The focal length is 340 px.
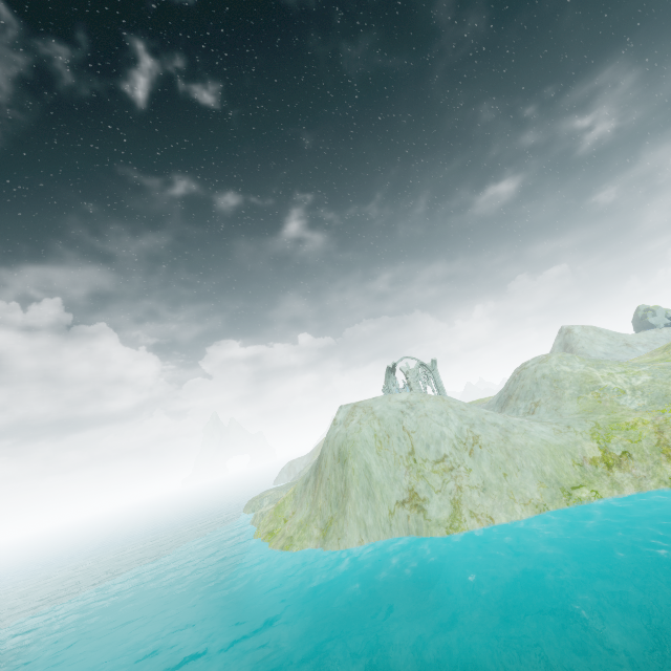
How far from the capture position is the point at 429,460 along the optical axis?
861 inches

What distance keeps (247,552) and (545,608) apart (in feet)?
82.4

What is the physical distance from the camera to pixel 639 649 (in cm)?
1170

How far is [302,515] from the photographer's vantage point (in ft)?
88.5

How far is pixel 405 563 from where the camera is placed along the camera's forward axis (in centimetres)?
1934

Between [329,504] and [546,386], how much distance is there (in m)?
18.7

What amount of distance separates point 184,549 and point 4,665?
24119 millimetres

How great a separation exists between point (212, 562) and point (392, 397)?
28.4 metres

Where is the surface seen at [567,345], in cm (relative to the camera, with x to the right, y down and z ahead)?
(4603, 197, 6650)

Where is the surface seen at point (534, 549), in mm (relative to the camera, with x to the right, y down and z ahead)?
(9262, 9995, 15641)

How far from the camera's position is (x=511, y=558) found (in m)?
15.8

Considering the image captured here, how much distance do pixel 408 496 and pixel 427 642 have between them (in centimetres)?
739

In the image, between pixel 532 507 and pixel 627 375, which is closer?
pixel 532 507

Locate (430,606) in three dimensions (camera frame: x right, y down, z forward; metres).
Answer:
(4.57, 13.05, 16.16)

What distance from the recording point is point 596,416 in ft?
69.0

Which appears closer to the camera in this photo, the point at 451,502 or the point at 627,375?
the point at 451,502

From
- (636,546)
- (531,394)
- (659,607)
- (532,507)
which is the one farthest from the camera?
(531,394)

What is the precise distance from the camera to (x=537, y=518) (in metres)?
17.1

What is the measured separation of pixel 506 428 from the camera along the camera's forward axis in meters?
21.5

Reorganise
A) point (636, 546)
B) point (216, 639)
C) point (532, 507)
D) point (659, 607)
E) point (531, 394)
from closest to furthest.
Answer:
point (659, 607) → point (636, 546) → point (532, 507) → point (216, 639) → point (531, 394)

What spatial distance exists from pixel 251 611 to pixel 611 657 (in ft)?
60.5

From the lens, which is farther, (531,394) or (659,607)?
(531,394)

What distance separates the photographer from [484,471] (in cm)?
2016
